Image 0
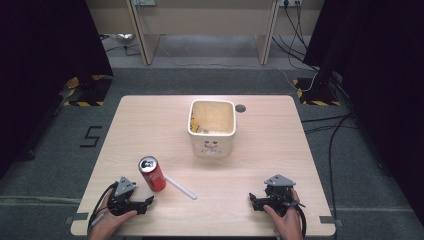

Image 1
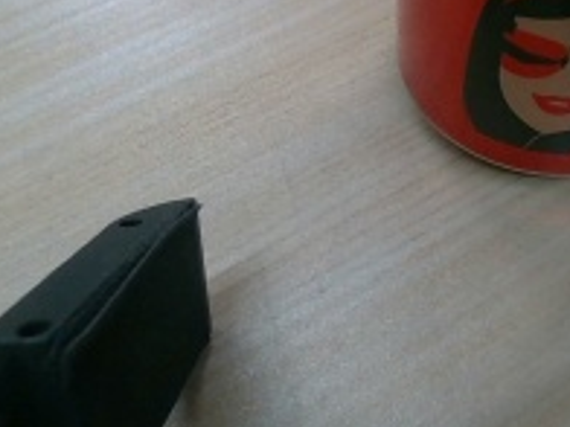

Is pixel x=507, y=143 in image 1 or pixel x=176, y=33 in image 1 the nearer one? pixel x=507, y=143 in image 1
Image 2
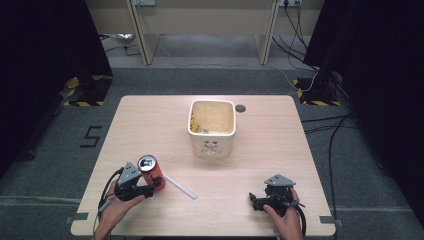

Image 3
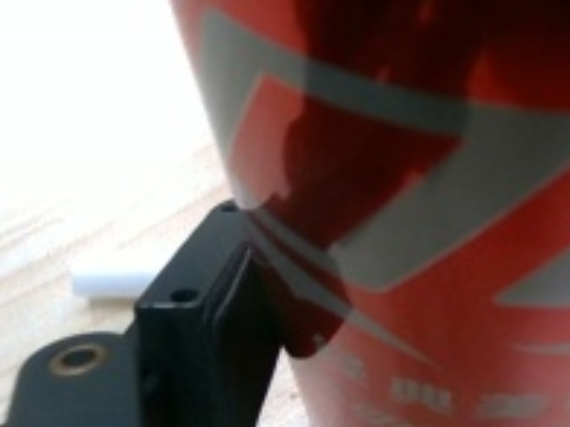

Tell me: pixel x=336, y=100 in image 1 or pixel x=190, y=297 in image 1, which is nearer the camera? pixel x=190, y=297 in image 1
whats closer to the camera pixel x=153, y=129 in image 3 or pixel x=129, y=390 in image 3 pixel x=129, y=390 in image 3
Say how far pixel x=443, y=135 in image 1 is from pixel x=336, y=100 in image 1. 0.9 in
